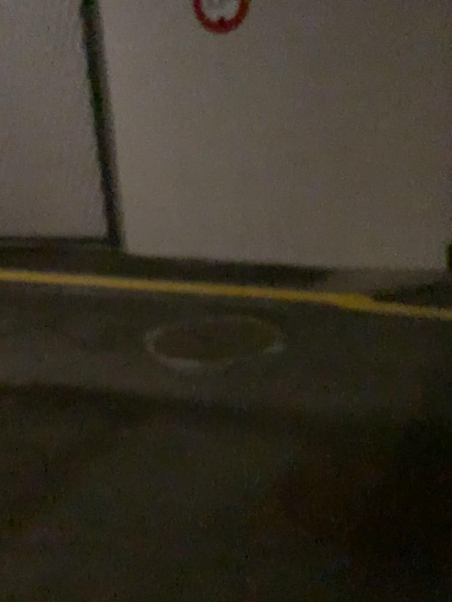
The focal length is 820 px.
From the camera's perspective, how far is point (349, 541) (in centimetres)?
258

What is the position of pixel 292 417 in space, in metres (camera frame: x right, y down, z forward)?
(0.28, 0.50, 3.49)

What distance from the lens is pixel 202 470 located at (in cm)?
308

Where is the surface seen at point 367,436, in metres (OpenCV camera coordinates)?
(0.57, 0.54, 3.28)

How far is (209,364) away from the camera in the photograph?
4.11 meters

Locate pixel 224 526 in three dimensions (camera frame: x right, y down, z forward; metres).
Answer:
(0.00, 0.75, 2.70)

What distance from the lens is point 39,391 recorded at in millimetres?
3890

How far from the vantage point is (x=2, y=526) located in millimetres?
2747

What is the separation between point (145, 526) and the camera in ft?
8.90

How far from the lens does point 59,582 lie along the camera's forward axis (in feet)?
7.96

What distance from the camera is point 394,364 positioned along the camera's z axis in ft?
13.1

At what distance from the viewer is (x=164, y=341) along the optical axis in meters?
4.45
